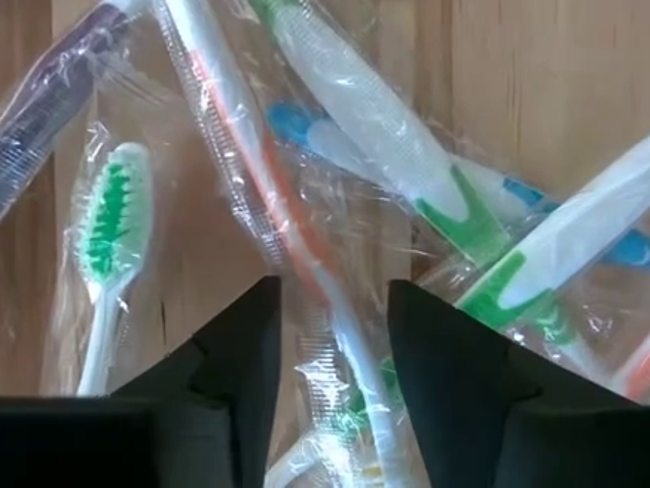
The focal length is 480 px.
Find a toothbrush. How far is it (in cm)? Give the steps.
Location: (115, 229)
Opposite edges: (80, 262), (136, 276)
Apparent size = √((136 - 80)² + (276 - 262)²) = 58 px
True size ≈ 1.2 cm
Distance = focal length · true size / apparent size = 480 · 1.2 / 58 = 9.9 cm
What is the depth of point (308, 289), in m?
0.11
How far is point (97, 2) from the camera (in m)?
0.11
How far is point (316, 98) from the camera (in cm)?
11.0
